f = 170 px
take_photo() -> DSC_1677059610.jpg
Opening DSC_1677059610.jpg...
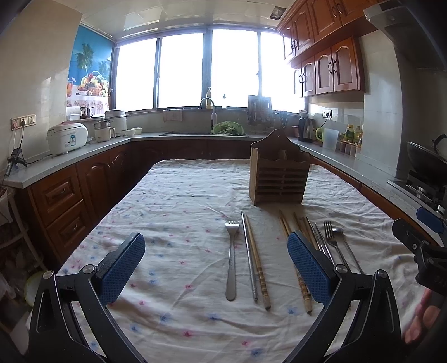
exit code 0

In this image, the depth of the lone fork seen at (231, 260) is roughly ten inches.
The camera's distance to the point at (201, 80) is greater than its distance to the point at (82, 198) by forty-one inches.
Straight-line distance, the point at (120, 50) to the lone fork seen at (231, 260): one hundred twelve inches.
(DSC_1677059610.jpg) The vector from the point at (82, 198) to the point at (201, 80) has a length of seventy-two inches.
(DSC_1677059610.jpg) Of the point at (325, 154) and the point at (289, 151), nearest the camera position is the point at (289, 151).
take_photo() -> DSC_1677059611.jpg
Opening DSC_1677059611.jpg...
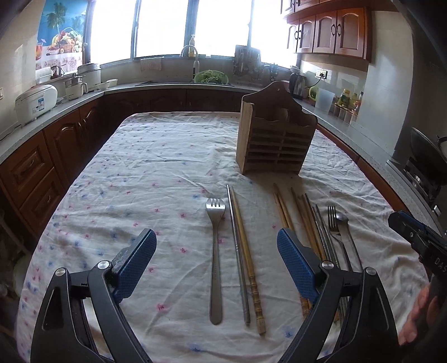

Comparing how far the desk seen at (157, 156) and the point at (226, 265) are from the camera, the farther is the desk seen at (157, 156).
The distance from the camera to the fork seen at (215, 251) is eight inches.
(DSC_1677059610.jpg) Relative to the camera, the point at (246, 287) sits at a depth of eight inches.
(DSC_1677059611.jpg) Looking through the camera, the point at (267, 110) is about twelve inches away.
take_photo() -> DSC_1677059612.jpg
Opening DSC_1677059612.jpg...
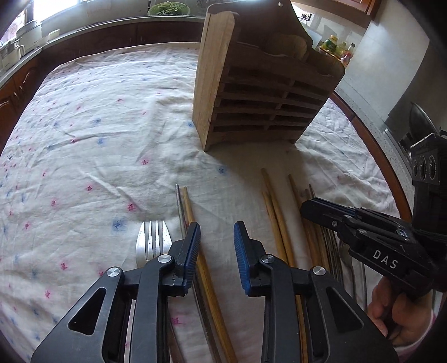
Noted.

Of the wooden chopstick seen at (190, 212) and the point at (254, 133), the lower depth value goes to the wooden chopstick seen at (190, 212).
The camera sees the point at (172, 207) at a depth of six inches.
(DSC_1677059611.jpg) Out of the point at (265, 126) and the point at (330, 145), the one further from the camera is the point at (330, 145).
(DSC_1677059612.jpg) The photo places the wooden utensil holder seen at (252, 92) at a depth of five inches.
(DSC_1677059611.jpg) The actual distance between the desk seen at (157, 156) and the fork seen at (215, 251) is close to ten inches.
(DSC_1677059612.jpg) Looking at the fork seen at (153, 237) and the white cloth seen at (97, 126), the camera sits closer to the fork.
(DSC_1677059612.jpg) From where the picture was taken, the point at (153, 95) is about eight inches away.
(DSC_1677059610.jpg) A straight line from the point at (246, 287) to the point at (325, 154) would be thirty-seven inches long.
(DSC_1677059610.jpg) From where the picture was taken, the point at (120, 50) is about sixty-five inches away.
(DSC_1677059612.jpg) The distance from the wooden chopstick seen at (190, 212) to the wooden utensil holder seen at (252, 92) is five inches.
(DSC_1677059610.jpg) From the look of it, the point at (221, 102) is seventy-four inches from the camera.
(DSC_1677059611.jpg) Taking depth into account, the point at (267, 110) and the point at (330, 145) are fifteen inches apart.
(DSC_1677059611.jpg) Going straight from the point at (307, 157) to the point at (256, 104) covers nine inches.
